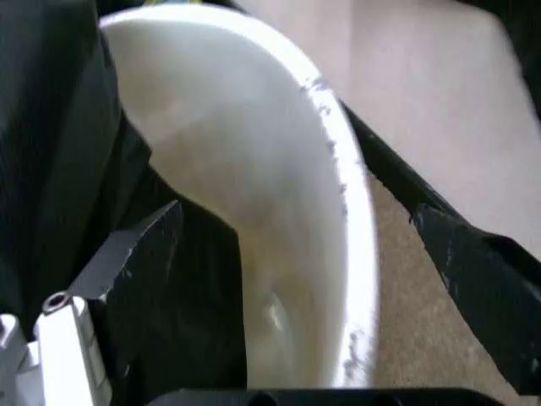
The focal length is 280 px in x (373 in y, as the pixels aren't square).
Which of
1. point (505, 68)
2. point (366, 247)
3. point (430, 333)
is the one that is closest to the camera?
point (366, 247)

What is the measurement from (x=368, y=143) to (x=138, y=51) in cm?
32.7

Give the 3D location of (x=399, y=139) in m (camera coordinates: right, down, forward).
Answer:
(0.171, -0.063, 0.355)

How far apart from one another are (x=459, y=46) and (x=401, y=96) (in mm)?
80

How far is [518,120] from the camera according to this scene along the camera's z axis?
0.755ft

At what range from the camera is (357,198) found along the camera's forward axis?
0.102 m

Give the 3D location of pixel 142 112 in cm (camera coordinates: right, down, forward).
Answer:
(-8.7, -4.7, 18.9)

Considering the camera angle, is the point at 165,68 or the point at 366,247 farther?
the point at 165,68

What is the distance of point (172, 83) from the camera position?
17.7 centimetres

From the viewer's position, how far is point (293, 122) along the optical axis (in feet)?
0.482

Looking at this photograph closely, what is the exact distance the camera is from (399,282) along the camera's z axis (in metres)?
0.356

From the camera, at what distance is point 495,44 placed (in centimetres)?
22.2

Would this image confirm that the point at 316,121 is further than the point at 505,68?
No

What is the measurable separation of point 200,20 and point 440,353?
1.156ft

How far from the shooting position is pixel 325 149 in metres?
0.122

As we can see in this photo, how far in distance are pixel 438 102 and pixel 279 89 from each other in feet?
0.737

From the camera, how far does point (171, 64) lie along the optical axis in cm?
17.2

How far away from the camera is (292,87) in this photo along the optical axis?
0.454 ft

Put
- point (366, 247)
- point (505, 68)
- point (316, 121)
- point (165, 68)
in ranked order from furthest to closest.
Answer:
point (505, 68)
point (165, 68)
point (316, 121)
point (366, 247)

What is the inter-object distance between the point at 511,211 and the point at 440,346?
13.4 cm

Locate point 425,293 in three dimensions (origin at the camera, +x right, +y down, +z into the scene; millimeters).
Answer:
(198, 85, 342)

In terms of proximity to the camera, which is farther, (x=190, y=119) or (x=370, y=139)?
(x=370, y=139)

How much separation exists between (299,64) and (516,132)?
22.1 cm
